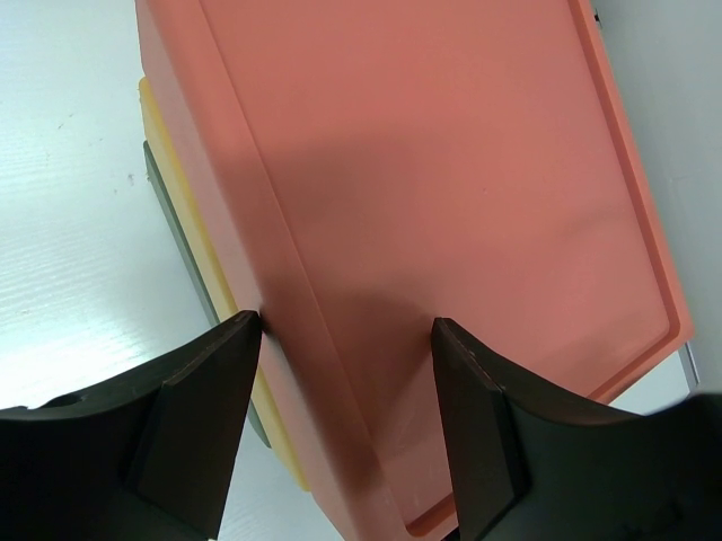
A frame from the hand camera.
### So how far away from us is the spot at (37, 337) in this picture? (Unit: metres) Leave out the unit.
0.281

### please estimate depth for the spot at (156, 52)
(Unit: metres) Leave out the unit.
0.127

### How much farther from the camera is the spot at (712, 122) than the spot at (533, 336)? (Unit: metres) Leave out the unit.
0.368

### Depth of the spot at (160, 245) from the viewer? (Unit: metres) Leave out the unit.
0.316

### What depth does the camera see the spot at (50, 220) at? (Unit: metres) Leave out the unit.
0.289

